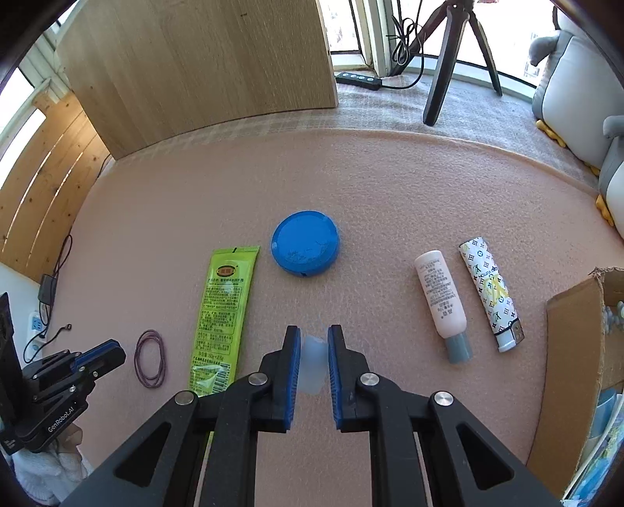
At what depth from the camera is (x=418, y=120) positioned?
21.1 centimetres

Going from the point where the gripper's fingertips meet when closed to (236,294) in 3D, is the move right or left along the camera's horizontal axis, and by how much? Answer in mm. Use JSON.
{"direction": "left", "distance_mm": 58}

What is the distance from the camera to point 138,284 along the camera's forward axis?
22.0 cm

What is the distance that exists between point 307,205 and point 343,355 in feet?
0.46

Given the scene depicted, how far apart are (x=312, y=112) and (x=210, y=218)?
18.0 cm

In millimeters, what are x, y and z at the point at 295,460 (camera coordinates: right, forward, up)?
(-13, 129, -130)

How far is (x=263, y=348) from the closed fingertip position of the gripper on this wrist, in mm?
53

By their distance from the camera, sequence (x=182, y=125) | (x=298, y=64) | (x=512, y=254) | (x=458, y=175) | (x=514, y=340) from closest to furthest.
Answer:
(x=514, y=340) < (x=512, y=254) < (x=458, y=175) < (x=298, y=64) < (x=182, y=125)

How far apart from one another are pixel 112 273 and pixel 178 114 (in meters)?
0.27

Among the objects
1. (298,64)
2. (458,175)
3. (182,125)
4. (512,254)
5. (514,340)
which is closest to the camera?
(514,340)

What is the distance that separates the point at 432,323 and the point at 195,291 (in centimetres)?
19.1

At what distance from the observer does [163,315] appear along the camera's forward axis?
0.20 metres

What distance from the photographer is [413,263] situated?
0.525 feet

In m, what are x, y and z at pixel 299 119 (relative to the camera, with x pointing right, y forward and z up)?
(-0.017, 0.253, 0.185)

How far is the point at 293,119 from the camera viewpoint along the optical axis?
0.837 ft

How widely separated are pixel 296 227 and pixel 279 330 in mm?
76

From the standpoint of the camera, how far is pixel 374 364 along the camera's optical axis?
0.14 meters

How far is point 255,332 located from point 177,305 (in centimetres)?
8.8

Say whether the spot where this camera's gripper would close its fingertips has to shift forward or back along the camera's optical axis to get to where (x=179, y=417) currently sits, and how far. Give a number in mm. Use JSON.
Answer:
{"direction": "back", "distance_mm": 75}

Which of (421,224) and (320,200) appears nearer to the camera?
(421,224)

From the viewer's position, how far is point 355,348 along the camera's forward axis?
150mm

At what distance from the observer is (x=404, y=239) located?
6.60 inches

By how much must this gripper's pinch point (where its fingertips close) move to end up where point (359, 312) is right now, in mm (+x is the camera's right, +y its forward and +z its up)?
(30, 28, 9)

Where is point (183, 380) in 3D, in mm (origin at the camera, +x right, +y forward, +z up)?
(-110, 168, -93)

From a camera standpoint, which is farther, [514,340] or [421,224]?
[421,224]

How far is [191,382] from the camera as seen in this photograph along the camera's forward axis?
0.490 ft

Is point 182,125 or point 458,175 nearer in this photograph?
point 458,175
